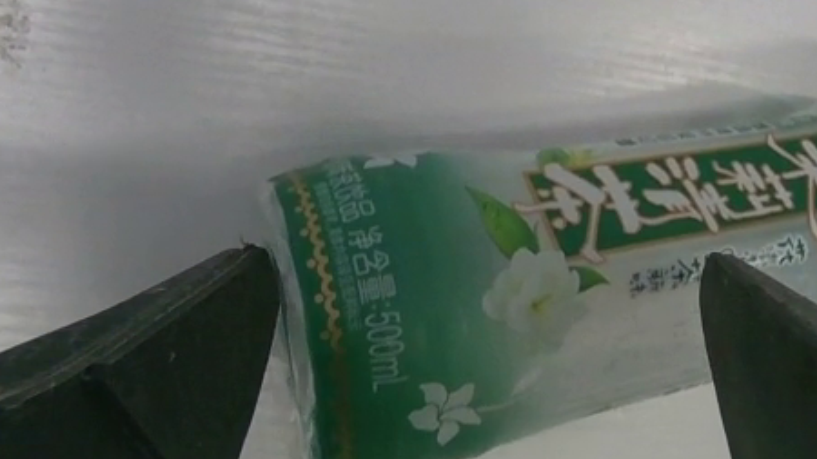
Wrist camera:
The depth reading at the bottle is 0.14 metres.
